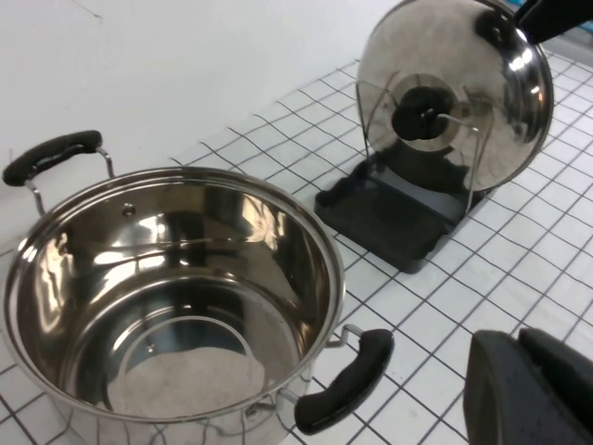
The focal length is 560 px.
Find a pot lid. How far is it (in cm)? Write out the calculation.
Pixel: (468, 78)
Endpoints: (359, 95), (552, 95)
Size in pixels = 552 - 359 = 193 px
Real size ≈ 19.0 cm
Depth = focal length · real size / size in pixels = 560 · 19.0 / 193 = 55.1 cm
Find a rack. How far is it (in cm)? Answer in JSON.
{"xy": [389, 209], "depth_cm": 64.5}
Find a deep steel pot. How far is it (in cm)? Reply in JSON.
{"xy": [168, 288], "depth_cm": 51.1}
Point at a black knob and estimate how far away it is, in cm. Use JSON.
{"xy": [422, 111], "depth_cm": 53.4}
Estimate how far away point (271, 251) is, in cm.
47.6
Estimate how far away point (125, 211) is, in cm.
46.3
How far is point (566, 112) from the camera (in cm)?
86.9
